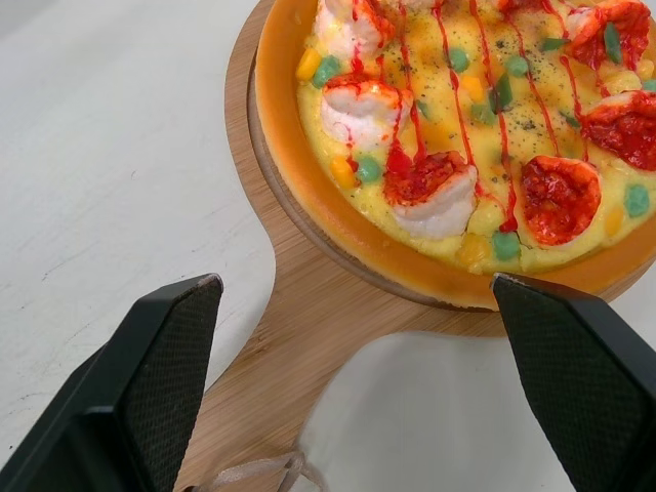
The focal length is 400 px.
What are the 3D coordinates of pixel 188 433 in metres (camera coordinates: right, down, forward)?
(-0.028, 0.036, 0.080)

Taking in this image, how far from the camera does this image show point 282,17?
0.15 m

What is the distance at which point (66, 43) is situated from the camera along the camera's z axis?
18.2 cm

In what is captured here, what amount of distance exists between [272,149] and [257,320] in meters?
0.06

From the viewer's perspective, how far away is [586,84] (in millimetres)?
152

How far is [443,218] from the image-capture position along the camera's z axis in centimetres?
12.7

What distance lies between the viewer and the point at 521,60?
15.5 centimetres

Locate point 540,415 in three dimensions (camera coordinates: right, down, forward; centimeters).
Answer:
(4.3, 3.3, 8.1)

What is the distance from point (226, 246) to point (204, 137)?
2.00 inches

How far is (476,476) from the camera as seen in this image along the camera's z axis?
0.14 m

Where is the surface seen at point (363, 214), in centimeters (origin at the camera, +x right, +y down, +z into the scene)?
(1.2, -1.1, 13.1)

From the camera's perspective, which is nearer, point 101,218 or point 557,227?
point 557,227

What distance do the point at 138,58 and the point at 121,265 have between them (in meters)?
0.10

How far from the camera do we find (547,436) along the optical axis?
7.9cm

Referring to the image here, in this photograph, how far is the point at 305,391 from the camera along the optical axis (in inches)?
5.31

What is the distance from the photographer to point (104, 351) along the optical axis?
0.211ft

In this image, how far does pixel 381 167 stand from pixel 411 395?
80 millimetres

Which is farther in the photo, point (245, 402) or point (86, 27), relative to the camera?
point (86, 27)

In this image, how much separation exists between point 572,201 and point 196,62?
16.4 centimetres

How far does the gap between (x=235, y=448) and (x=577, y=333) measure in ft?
0.35

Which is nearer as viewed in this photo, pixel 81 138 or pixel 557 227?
pixel 557 227
